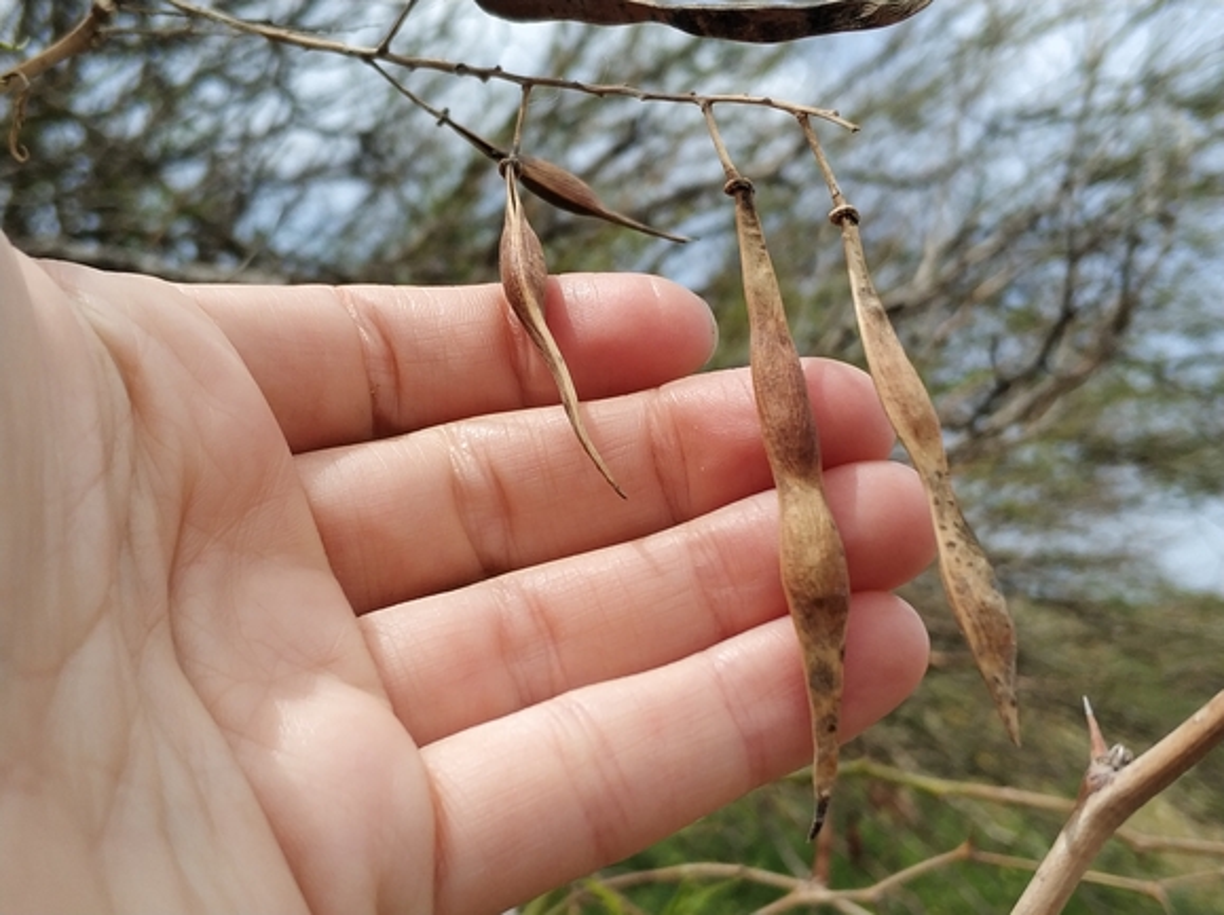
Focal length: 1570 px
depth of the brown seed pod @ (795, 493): 18 cm
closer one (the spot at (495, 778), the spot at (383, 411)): the spot at (495, 778)
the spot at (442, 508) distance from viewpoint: 19 cm
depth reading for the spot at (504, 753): 18 cm
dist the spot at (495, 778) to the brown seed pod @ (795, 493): 5 cm
